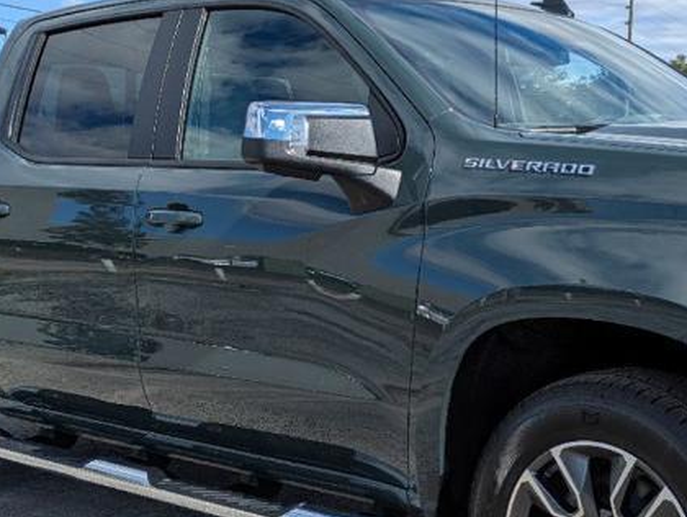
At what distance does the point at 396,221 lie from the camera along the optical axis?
353 centimetres

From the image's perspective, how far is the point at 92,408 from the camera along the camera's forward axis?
4.65 m

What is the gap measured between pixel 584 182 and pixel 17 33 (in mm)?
2993

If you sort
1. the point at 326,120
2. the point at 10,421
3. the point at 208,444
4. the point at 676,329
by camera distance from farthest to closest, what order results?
the point at 10,421 > the point at 208,444 > the point at 326,120 > the point at 676,329

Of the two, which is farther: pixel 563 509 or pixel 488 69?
pixel 488 69

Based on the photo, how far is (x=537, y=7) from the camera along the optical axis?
4.91 meters

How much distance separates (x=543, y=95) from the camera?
3.91 meters

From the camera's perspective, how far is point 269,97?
4.12 m

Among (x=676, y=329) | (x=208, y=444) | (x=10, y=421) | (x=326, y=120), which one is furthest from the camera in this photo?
(x=10, y=421)

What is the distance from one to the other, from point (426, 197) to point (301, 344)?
0.60 m

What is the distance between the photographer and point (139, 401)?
4397mm

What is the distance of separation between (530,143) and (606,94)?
893mm

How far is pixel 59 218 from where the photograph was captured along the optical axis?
181 inches

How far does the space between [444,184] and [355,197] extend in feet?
0.94

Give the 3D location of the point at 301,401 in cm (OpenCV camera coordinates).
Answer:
(-12, 41, 380)

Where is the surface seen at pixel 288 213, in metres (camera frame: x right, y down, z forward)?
(-0.15, -0.13, 3.80)

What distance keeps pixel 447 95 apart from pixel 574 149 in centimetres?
53

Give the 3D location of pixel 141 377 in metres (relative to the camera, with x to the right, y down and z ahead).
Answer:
(-0.65, 0.39, 4.33)

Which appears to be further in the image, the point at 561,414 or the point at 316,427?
the point at 316,427

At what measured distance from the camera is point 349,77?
153 inches

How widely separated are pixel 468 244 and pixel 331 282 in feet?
1.59

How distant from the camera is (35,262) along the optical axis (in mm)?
4720
